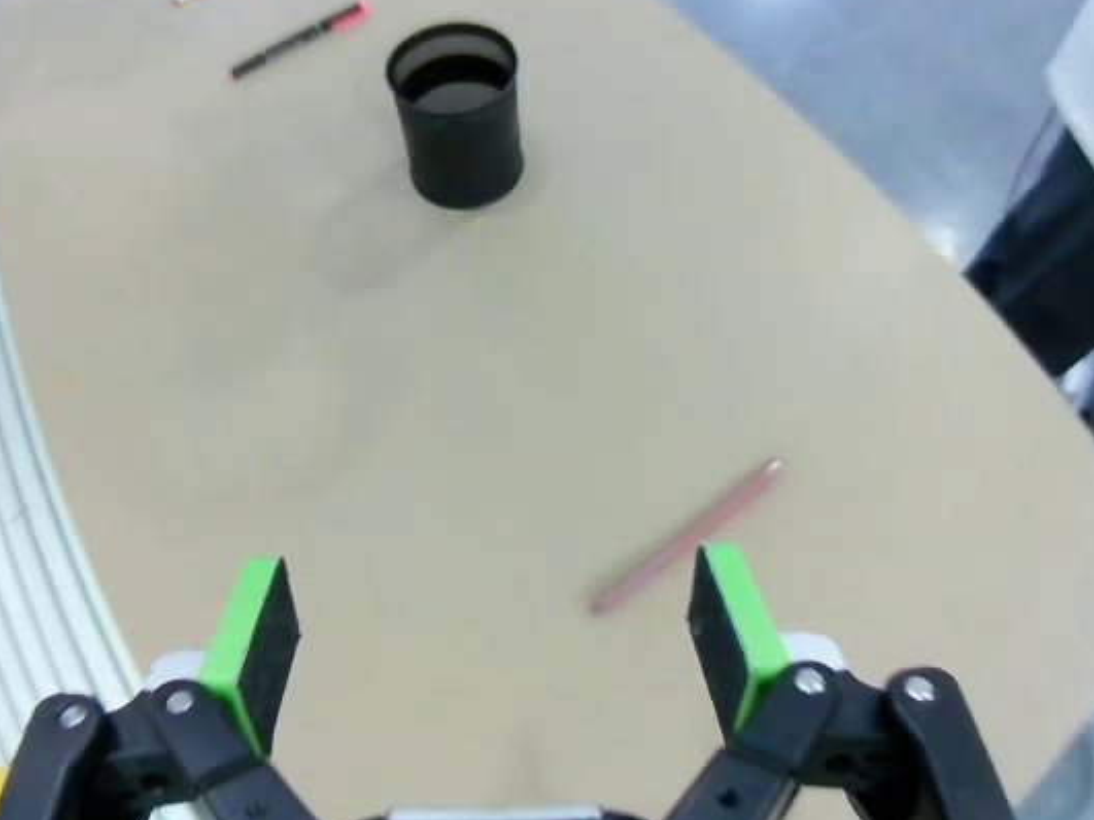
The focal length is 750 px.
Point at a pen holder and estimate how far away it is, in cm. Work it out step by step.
Location: (450, 71)
Edges: (401, 120), (516, 112)
Span in the image = sqrt((516 - 401)^2 + (120 - 112)^2) = 115 px
Physical span: about 7.1 cm
Depth = focal length * physical span / span in the image = 750 * 7.1 / 115 = 46.3 cm
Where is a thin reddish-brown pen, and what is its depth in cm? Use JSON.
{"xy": [753, 487], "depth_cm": 40.9}
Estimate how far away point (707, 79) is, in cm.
54.7
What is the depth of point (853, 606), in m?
0.378
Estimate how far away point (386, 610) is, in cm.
40.3
